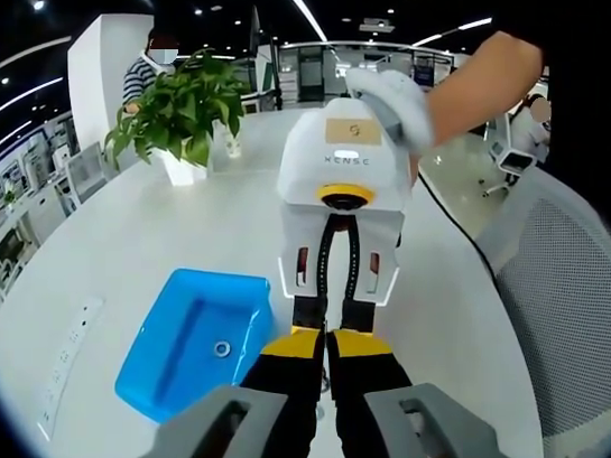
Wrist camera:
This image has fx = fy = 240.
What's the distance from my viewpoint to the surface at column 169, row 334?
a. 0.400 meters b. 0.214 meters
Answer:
b.
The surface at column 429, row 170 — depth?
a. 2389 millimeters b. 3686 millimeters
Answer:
a.
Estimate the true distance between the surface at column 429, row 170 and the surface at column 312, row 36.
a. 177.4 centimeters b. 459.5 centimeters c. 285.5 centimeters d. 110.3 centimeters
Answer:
b.
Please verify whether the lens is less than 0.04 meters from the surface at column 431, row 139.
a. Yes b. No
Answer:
b.
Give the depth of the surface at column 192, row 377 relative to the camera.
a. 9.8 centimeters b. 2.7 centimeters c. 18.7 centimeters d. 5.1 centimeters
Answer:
c.
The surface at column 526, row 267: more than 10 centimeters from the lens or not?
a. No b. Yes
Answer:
b.
